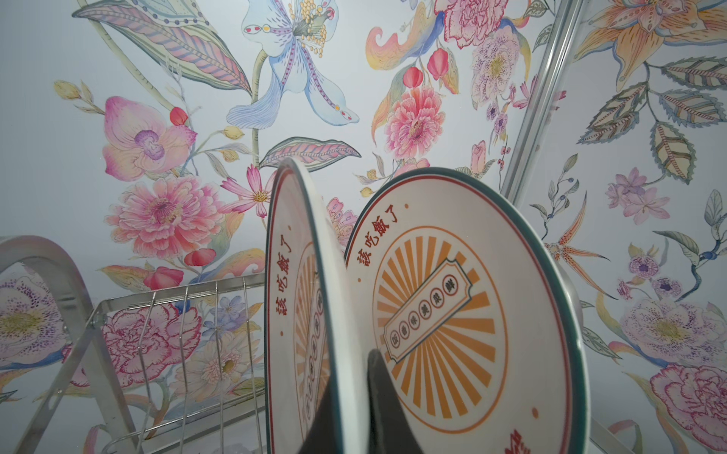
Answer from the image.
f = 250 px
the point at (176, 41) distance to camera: 27.9 cm
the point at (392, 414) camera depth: 6.5 cm
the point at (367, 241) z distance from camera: 23.3 cm
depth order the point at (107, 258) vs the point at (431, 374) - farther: the point at (107, 258)
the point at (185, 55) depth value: 28.7 cm
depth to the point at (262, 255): 42.1 cm
